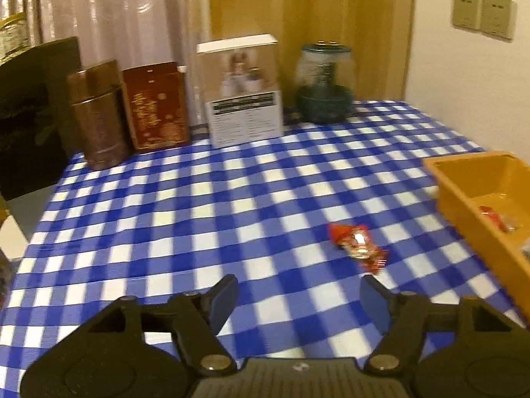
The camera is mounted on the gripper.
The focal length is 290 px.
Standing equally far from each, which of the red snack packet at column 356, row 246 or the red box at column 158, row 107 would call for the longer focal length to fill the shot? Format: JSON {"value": "the red snack packet"}
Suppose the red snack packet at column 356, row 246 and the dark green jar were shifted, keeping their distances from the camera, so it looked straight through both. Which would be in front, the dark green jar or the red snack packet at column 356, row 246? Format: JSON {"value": "the red snack packet"}
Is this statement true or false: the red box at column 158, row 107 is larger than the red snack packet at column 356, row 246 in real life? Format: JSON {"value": "true"}
